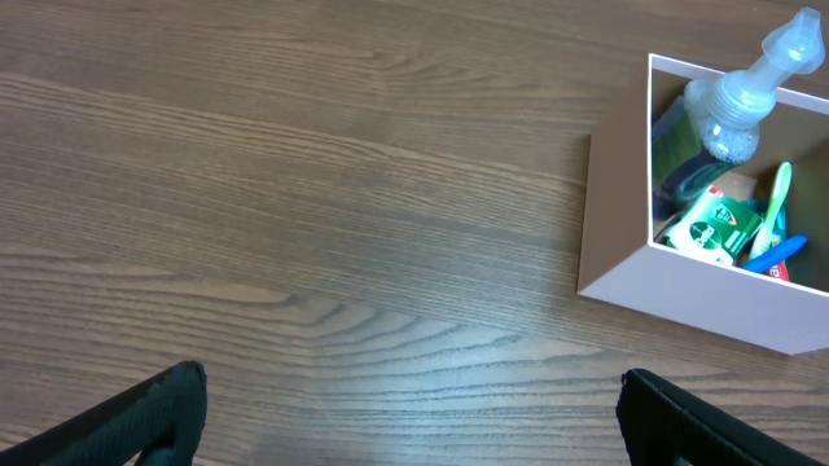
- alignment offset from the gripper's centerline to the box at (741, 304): right 23.2 centimeters, then down 10.3 centimeters
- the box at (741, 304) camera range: 29.6 centimeters
